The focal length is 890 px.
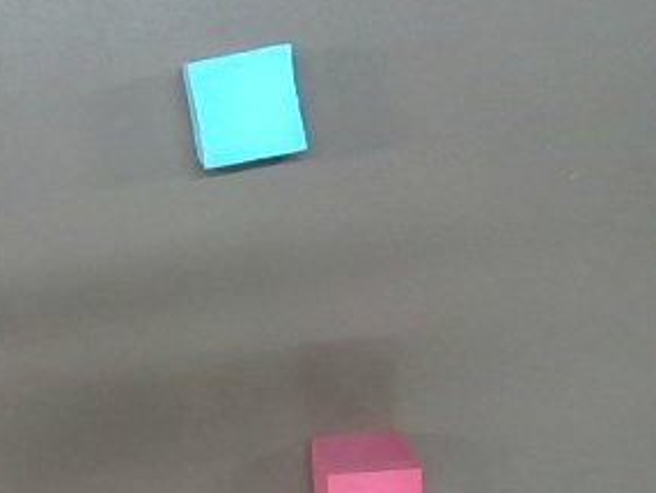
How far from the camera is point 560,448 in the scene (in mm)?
644

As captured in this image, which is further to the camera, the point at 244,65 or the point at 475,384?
the point at 475,384

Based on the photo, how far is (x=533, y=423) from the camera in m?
0.636

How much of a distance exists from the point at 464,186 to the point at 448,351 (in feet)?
0.364

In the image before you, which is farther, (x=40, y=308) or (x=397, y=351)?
(x=397, y=351)

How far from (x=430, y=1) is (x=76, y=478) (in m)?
0.386

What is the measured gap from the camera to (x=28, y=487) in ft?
1.900

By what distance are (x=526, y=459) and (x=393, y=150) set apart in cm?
23.6

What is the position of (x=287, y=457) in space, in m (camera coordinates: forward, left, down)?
(0.609, 0.029, 0.144)

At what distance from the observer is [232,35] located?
1.797 ft

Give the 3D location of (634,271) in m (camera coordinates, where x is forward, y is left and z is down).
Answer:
(0.627, -0.198, 0.017)

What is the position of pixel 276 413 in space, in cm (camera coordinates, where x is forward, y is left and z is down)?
(60.1, 3.6, 11.3)

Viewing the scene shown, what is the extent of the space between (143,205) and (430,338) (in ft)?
0.689

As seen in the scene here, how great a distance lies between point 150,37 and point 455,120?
199mm

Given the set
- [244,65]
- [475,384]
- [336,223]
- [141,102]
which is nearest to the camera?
[244,65]

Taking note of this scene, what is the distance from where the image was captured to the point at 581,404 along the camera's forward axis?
0.640 m

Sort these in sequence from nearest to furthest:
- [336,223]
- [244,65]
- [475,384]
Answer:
[244,65] → [336,223] → [475,384]

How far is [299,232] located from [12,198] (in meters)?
0.185

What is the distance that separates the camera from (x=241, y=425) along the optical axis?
598 mm

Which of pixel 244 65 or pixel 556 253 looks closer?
pixel 244 65

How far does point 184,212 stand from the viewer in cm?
56.3

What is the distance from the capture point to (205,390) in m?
0.589

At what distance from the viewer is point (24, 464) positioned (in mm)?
576
